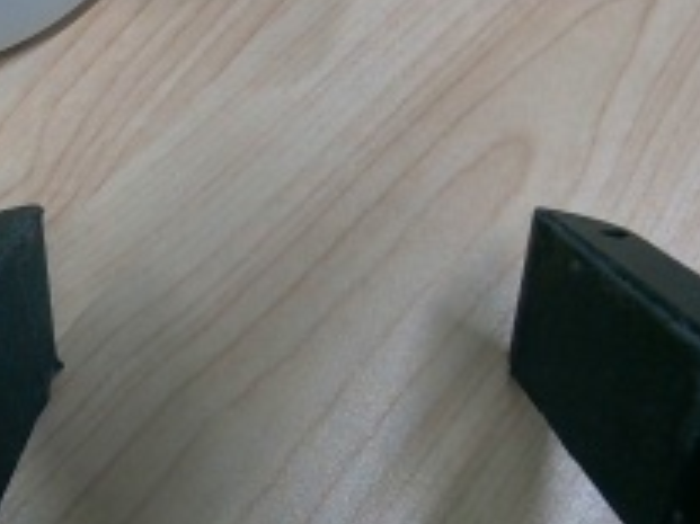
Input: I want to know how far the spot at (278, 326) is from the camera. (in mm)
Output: 107 mm.
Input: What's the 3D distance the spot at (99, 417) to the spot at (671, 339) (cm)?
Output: 7.0 cm.
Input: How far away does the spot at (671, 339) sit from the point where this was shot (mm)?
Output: 72 mm.
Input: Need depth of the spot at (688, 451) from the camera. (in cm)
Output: 7.0 cm.
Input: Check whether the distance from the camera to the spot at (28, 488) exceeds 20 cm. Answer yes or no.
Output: No.
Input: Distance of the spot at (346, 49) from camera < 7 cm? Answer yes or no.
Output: No.
